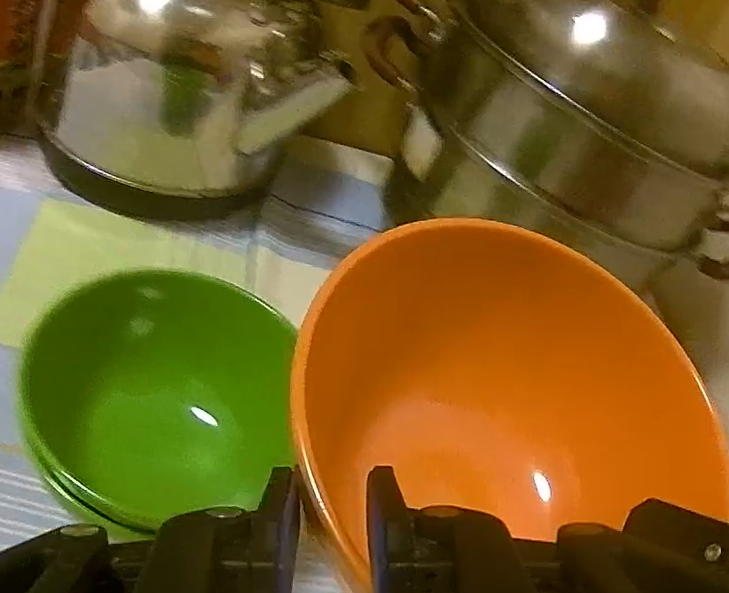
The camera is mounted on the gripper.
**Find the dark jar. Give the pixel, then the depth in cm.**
The camera can't see the dark jar from here.

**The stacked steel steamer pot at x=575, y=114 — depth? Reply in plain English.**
Maybe 42.4 centimetres.

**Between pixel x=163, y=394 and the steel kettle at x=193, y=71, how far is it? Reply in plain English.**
The distance is about 23.1 centimetres.

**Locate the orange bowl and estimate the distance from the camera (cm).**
x=513, y=399, 23.8 centimetres

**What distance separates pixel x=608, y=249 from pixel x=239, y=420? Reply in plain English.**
About 29.8 centimetres, straight-line.

